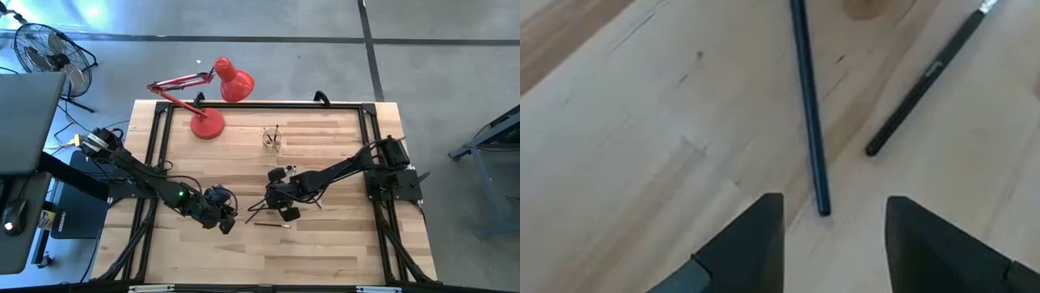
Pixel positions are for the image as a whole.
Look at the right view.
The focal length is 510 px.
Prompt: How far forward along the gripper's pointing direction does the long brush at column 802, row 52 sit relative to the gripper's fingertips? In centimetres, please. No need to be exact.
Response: Something like 11 centimetres.

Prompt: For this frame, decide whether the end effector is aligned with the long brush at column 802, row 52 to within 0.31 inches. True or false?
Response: false

